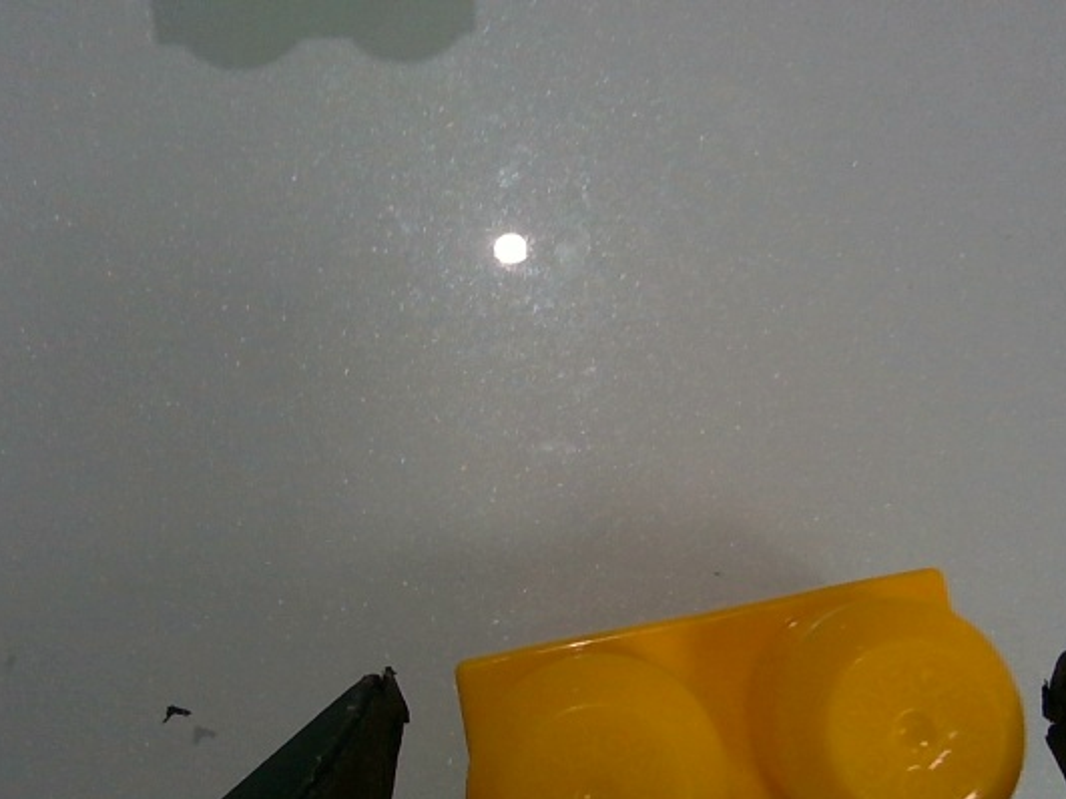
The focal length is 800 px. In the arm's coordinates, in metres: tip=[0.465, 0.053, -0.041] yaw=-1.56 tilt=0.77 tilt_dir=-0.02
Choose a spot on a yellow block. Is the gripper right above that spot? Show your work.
Yellow block: pixel (655, 757)
Going straight down, the gripper lands at: (699, 661)
Error right in the image ≈ -0.007 m
Error up in the image ≈ -0.010 m
Image right, in the arm's axes = (cos(yaw), sin(yaw)) = (cos(-1.56), sin(-1.56)) = (0.011, -1.000)
Image up, in the arm's axes = (-sin(yaw), cos(yaw)) = (1.000, 0.011)
Move = error right × image right + error up × image up = -0.007 × (0.011, -1.000) + (-0.010) × (1.000, 0.011) = (-0.010, 0.007) m
Target = tip + move = (0.465, 0.053) + (-0.010, 0.007) = (0.455, 0.060) m
Length of the move = √((-0.010)² + 0.007²) = 0.012 m
Lined up (within 0.02 m)? 0.012 < 0.02, so yes
